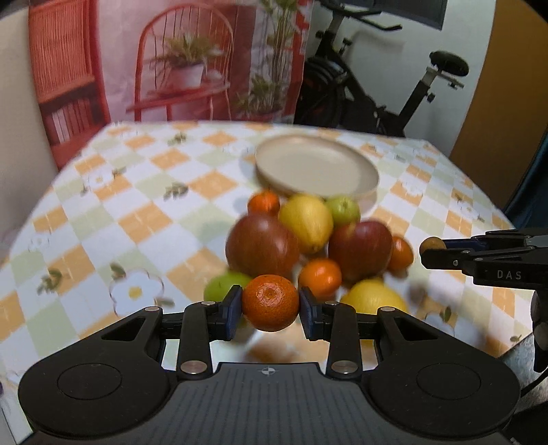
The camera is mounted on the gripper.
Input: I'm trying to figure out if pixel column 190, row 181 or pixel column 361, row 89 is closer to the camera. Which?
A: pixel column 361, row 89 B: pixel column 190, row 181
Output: B
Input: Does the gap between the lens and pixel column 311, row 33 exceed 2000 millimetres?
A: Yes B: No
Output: B
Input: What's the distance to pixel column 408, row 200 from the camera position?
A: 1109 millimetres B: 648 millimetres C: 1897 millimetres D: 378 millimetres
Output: D
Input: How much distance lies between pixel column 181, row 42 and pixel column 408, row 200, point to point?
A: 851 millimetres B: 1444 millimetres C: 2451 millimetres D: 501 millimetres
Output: A
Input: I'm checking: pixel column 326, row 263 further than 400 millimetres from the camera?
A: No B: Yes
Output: A
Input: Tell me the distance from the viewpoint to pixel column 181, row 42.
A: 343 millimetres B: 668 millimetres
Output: B
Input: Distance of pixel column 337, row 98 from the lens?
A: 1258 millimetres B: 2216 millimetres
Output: A
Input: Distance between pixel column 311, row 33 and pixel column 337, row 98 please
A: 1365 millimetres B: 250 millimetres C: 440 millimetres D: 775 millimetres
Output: C
